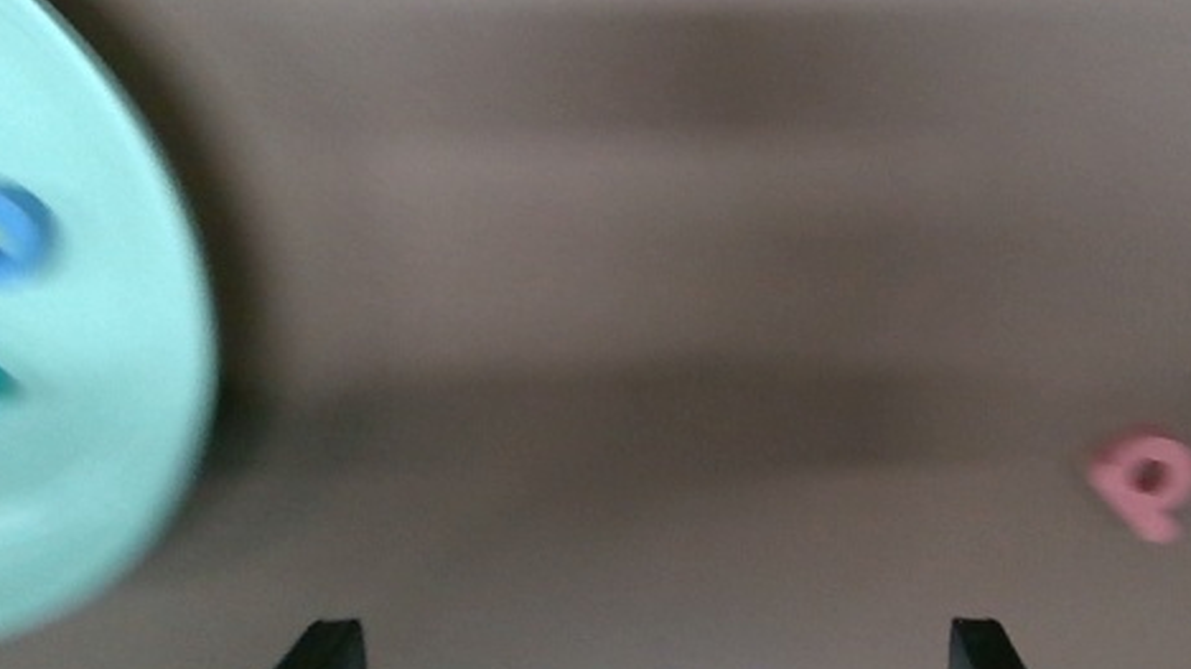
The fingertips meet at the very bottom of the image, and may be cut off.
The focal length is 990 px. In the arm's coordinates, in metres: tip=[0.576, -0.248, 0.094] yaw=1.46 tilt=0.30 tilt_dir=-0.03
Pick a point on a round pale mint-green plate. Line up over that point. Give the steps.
Round pale mint-green plate: pixel (57, 382)
Spot straight below the gripper: (672, 360)
Error right in the image ≈ -0.152 m
Error up in the image ≈ 0.004 m
Image right, in the arm's axes = (cos(yaw), sin(yaw)) = (cos(1.46), sin(1.46)) = (0.111, 0.994)
Image up, in the arm's axes = (-sin(yaw), cos(yaw)) = (-0.994, 0.111)
Move = error right * image right + error up * image up = -0.152 * (0.111, 0.994) + 0.004 * (-0.994, 0.111) = (-0.021, -0.151) m
New position = tip + move = (0.576, -0.248) + (-0.021, -0.151) = (0.555, -0.399) m
Length of the move = sqrt((-0.021)^2 + (-0.151)^2) = 0.152 m
Lined up already (within 0.02 m)? 0.152 >= 0.02, so no
